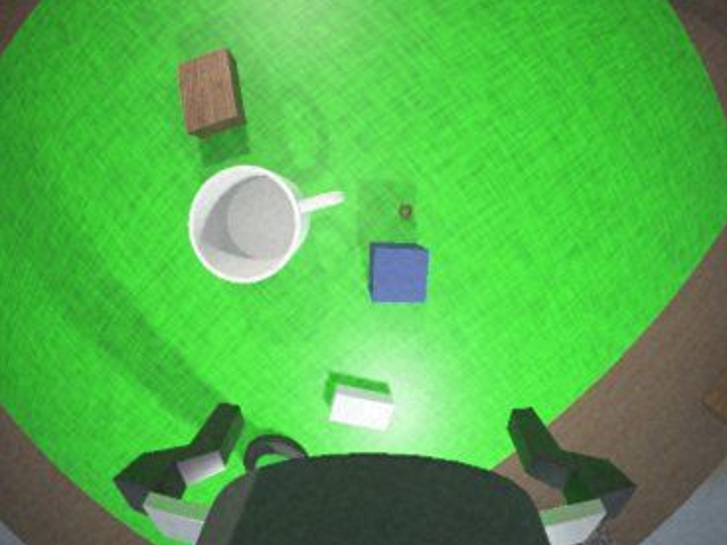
For this image, determine the depth of the mug near <251, 222>.
A. 59.3 cm
B. 34.0 cm
B.
How far from the camera would you say the block near <210, 93> is?
A. 15.0 cm
B. 27.8 cm
B.
is the cube near <398, 273> closer than 75 cm to the camera
A. Yes
B. No
A.
How far away does the box near <360, 407> sit from the point where this was shot?
A. 6.1 cm
B. 20.2 cm
C. 11.1 cm
D. 37.0 cm
D.
Checking: how far is the spot at <336, 388> from my camera right now?
A. 37.7 cm
B. 69.8 cm
A.
